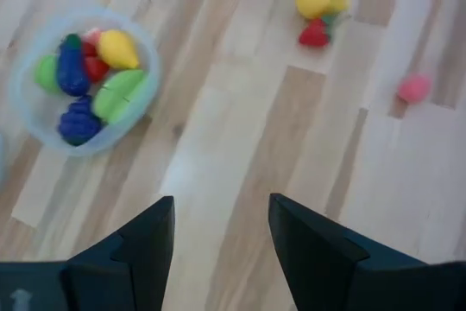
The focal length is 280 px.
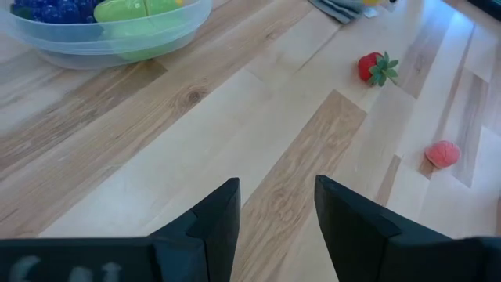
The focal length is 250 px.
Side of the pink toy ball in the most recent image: right.
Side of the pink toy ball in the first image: right.
